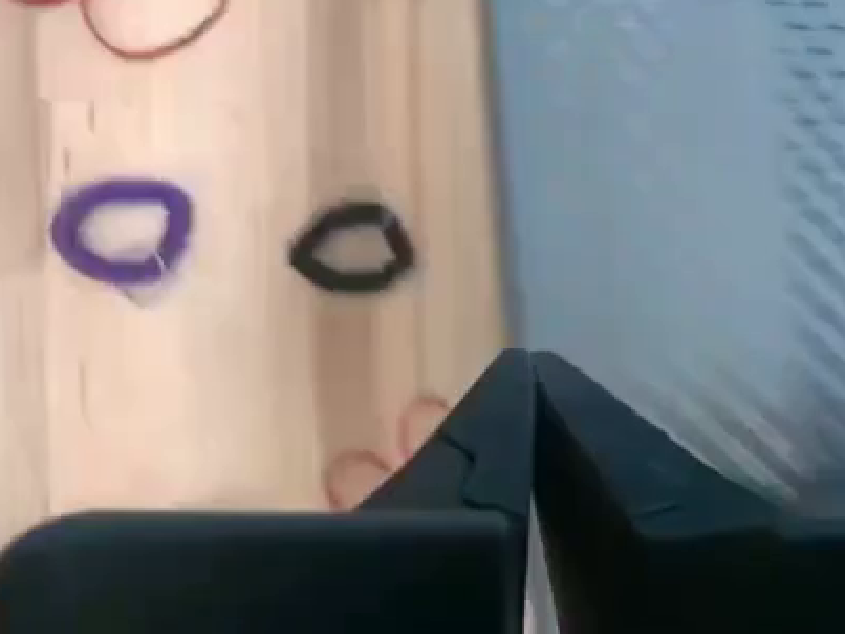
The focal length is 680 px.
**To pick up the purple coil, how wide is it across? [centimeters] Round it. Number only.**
6

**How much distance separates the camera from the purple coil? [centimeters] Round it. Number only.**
29

